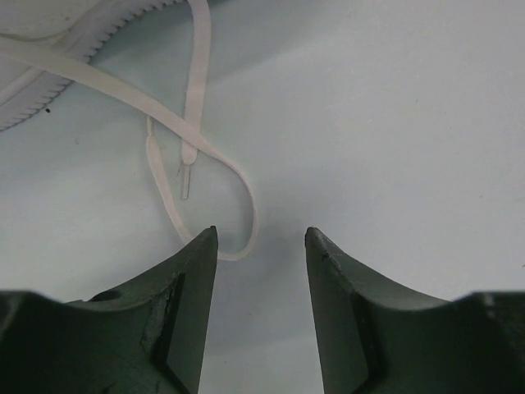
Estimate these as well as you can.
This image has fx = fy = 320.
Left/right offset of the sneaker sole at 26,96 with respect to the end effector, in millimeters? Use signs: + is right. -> -103
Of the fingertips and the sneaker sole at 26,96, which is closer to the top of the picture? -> the sneaker sole at 26,96
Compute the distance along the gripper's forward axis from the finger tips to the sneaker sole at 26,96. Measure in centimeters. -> 4.2
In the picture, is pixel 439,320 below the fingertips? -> yes
